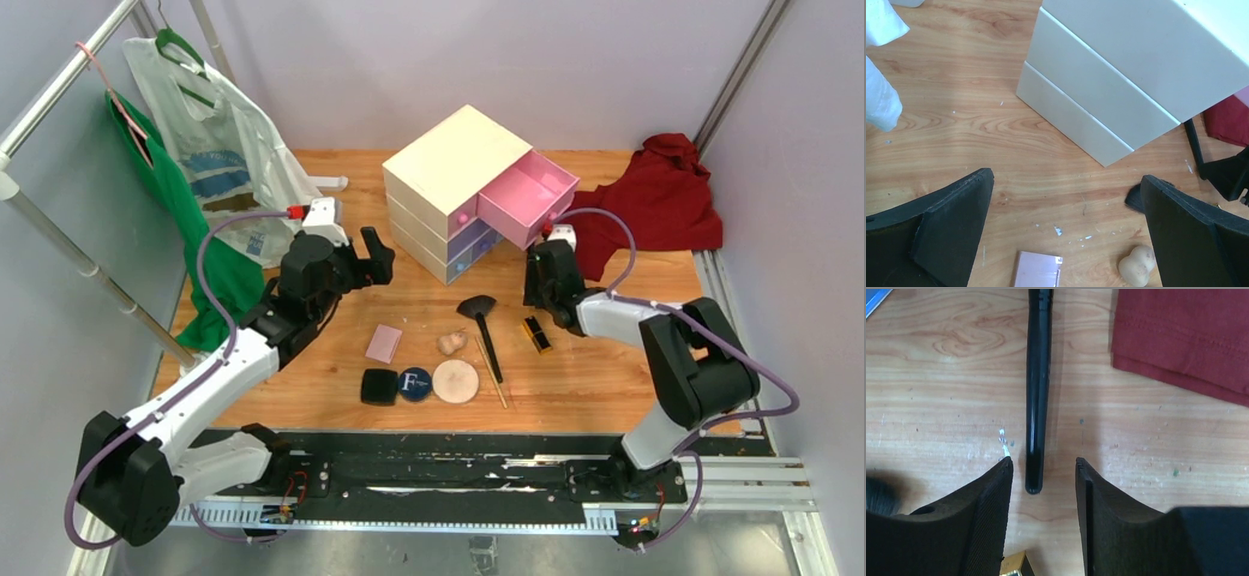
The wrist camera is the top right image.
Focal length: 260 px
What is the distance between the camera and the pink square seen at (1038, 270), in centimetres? 29.8 centimetres
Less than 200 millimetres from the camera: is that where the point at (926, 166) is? No
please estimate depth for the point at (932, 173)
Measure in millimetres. 313 millimetres
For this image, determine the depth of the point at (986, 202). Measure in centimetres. 14.0 centimetres
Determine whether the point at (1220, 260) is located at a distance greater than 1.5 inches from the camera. Yes
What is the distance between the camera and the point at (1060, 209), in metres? 0.341 metres
